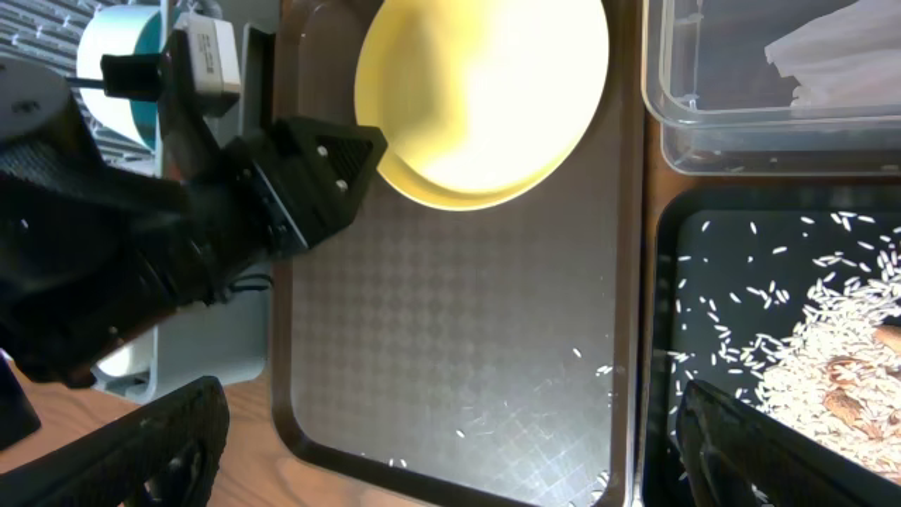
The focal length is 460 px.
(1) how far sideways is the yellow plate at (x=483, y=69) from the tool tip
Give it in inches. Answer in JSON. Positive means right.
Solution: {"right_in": 1.0}
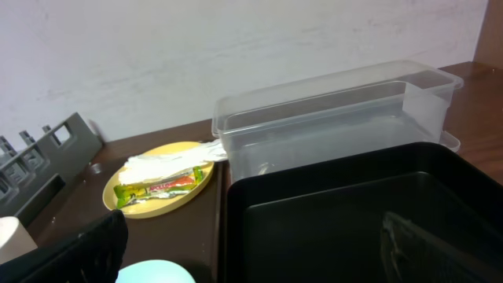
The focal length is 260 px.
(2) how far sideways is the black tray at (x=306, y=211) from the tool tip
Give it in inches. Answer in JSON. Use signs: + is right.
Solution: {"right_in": 2.7}
